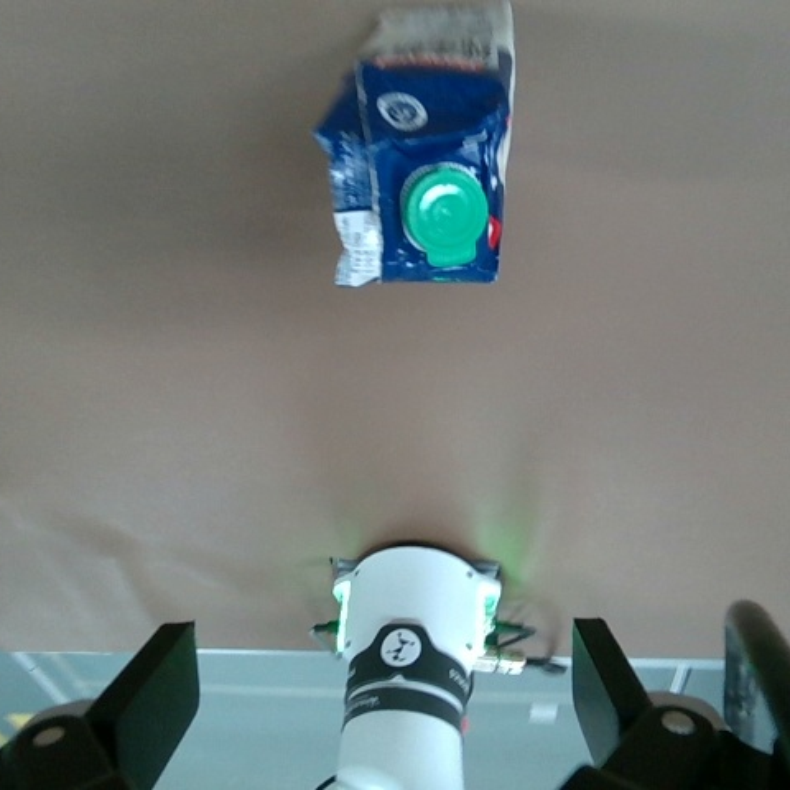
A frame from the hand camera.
Query: Up-down offset from the TCP line to the milk, per the wrist camera? Answer in a sentence.
Result: You need 14 cm up.
Query: find the forward offset of the milk from the fingertips along the gripper's axis
Tell me briefly.
Result: Approx. 8 cm.
Query: Does the end effector need a leftward or rightward shift to align with the milk? Tell me briefly.
Result: Hmm, right.
